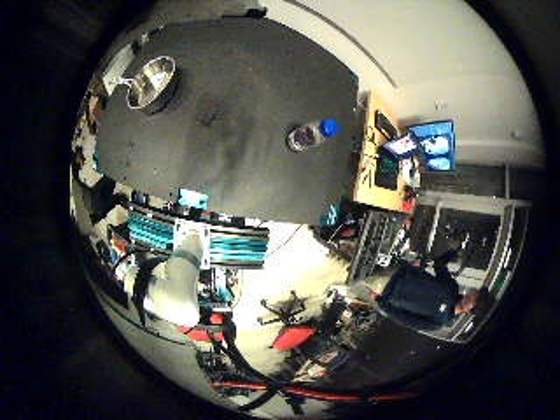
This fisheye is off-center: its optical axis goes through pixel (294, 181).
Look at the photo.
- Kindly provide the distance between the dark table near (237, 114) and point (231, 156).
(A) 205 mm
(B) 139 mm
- (B)
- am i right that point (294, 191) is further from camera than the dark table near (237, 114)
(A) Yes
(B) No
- (A)
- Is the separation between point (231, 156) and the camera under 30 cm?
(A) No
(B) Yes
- (A)
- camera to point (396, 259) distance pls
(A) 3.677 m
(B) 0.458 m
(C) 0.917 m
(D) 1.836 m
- (C)
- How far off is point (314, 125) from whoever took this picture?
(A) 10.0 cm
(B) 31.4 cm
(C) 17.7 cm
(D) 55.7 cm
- (B)
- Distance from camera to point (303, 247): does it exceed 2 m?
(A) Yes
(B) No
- (B)
